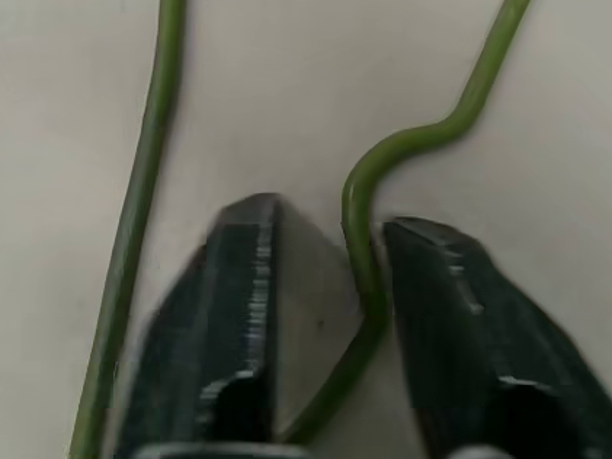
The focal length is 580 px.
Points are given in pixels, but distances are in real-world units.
1. What is the distance between pixel 226,254 and pixel 37,71, measured point to point? Round it.
6 centimeters
2. What is the distance between pixel 420,246 and pixel 605,246, measured point to point? Round it.
5 centimeters
3. What is the distance between pixel 383,299 and pixel 179,21, measured point to point? Round it.
6 centimeters
4. Can you tell how far pixel 226,254 is from the camera? Round it.
7 centimeters
5. Distance from camera: which is greater, pixel 179,21 or pixel 420,246?
Pixel 179,21
6. How far away does pixel 37,71 sit from the point where this was shot? Round it.
10 centimeters
